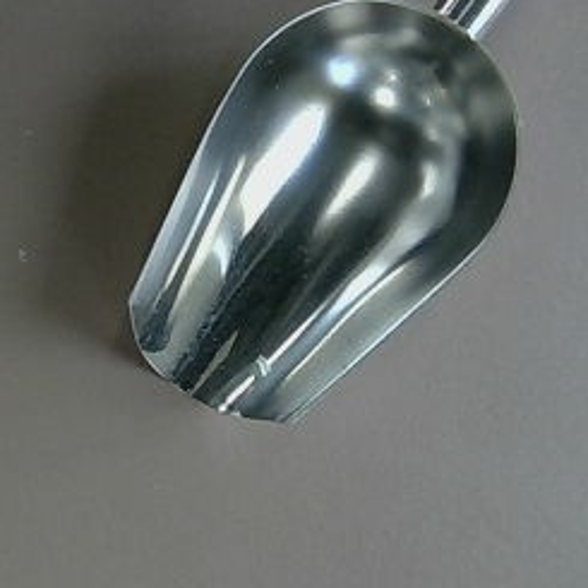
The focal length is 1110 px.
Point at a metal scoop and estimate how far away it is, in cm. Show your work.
Pixel: (351, 174)
Opposite edges: (283, 26), (515, 142)
Size in pixels = sqrt((515 - 283)**2 + (142 - 26)**2) = 259 px
Physical size ~ 8.3 cm
Depth = focal length * physical size / size in pixels = 1110 * 8.3 / 259 = 35.6 cm
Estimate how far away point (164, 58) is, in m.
0.389
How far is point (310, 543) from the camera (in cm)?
38.9
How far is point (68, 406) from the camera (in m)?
0.383
